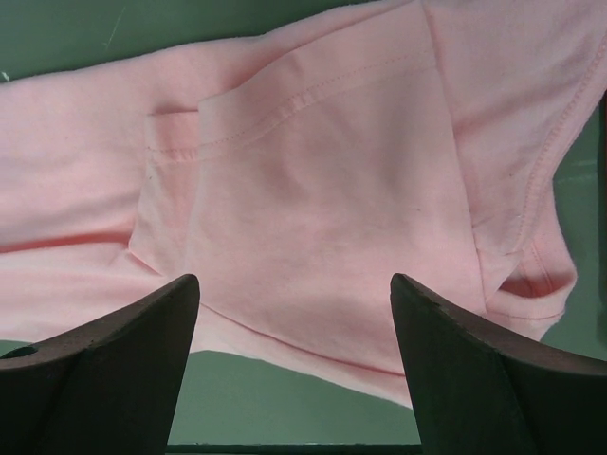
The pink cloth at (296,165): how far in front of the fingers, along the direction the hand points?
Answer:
56 mm
